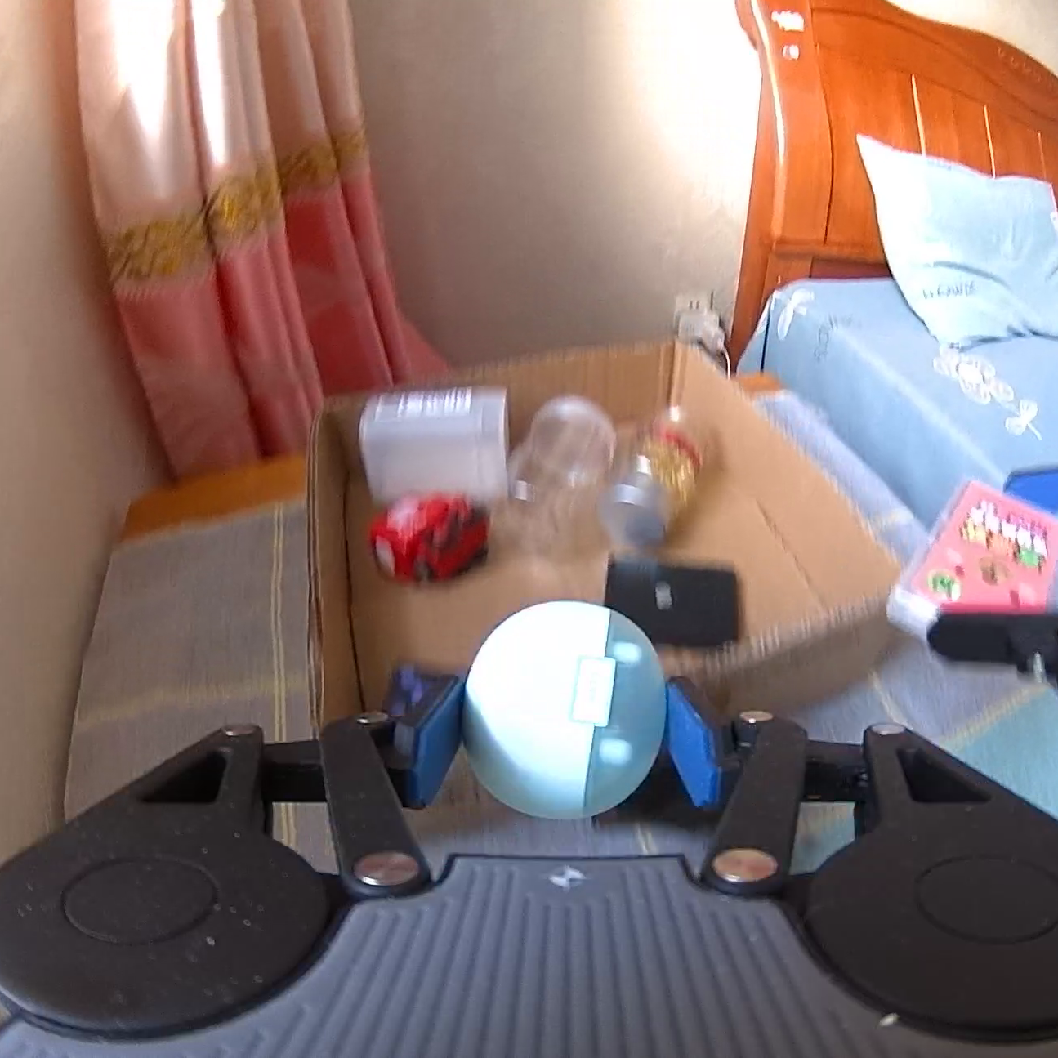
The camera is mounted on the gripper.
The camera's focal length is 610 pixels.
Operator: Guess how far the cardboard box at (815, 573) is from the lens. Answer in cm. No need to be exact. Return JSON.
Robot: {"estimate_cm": 31}
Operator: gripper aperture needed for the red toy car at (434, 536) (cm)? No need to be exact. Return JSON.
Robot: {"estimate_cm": 6}
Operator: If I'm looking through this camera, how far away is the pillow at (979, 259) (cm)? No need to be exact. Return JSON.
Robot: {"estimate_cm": 87}
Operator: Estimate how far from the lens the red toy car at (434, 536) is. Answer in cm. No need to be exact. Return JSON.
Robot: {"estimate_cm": 30}
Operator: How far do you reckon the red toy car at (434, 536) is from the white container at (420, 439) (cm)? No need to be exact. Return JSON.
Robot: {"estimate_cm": 6}
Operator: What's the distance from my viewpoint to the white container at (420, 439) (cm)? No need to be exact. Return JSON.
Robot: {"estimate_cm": 33}
